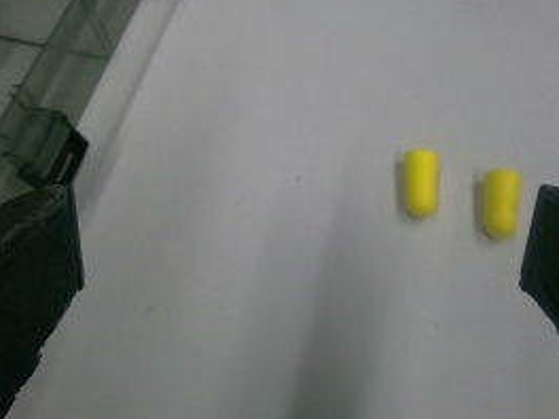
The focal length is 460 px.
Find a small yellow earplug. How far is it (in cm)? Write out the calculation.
Location: (420, 159)
Endpoints: (421, 151), (421, 216)
Apparent span = 216 - 151 = 65 px
True span ≈ 2.5 cm
Depth = focal length × true span / apparent span = 460 × 2.5 / 65 = 17.7 cm
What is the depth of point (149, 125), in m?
0.197
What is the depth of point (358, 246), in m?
0.173
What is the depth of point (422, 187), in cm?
17.1
